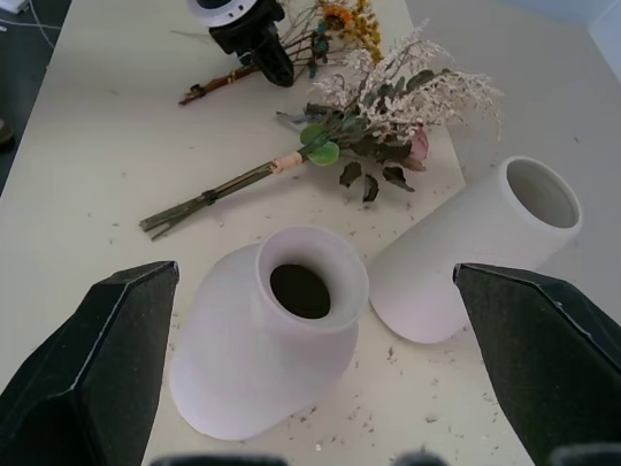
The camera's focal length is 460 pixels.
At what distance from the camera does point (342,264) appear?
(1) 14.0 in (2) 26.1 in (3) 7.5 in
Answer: (3) 7.5 in
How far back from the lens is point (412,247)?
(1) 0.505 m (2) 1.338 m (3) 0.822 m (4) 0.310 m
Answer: (4) 0.310 m
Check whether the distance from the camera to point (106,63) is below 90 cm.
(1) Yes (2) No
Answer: (1) Yes
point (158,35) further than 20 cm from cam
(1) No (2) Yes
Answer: (2) Yes
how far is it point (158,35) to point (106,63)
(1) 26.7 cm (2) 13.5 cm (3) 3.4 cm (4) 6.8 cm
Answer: (4) 6.8 cm
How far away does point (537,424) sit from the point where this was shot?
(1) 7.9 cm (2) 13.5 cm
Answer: (1) 7.9 cm
